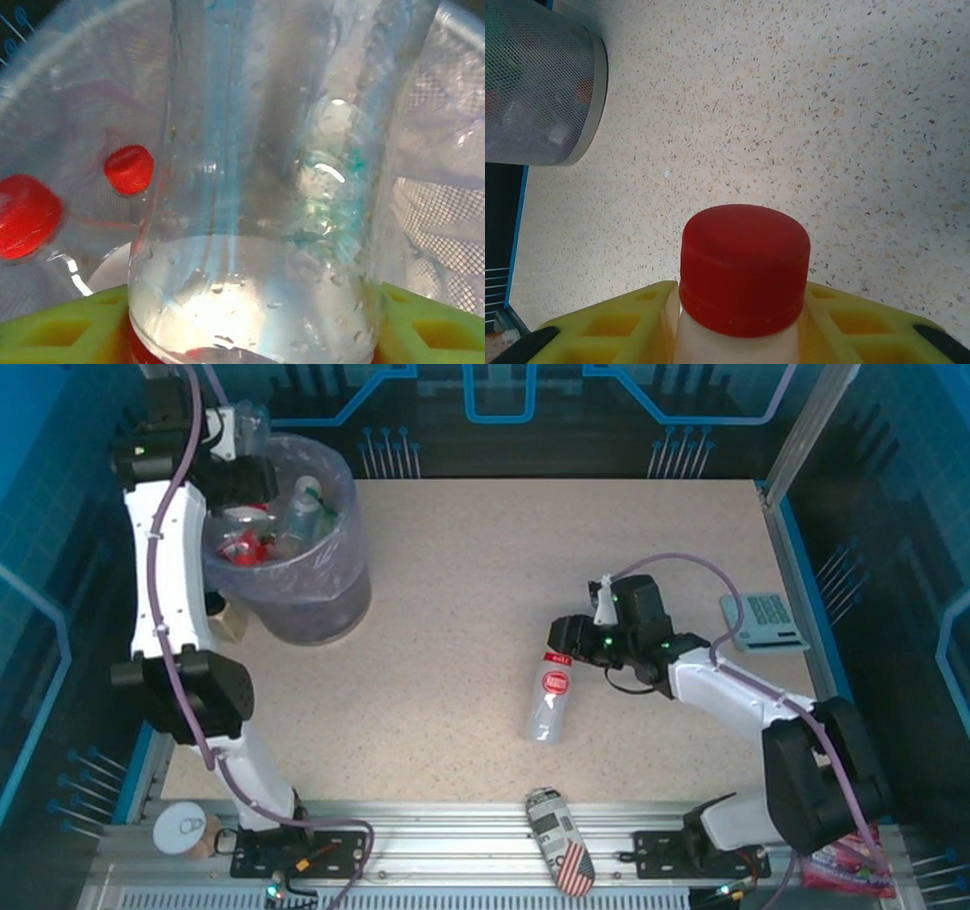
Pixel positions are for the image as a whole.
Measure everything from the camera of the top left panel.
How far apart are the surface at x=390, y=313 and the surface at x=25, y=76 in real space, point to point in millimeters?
Around 173mm.

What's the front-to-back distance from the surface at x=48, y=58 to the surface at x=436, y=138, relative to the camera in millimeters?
It's 32mm deeper.

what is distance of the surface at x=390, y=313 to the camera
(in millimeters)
Roughly 72mm from the viewpoint.

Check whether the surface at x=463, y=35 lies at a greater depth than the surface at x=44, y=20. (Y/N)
N.

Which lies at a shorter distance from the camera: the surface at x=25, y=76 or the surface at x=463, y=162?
It's the surface at x=25, y=76.

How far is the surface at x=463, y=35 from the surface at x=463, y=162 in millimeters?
About 69mm, straight-line.

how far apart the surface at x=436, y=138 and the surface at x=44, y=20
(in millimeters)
Somewhere around 412mm.

